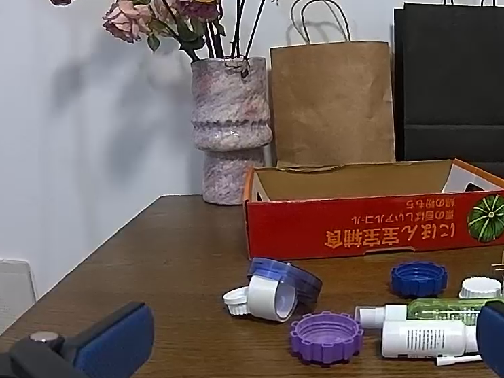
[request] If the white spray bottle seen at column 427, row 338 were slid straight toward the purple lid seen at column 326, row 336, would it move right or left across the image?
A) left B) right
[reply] A
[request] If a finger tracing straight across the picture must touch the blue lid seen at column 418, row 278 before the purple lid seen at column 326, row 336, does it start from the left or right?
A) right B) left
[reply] A
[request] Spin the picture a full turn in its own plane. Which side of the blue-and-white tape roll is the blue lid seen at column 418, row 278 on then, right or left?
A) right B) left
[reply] A
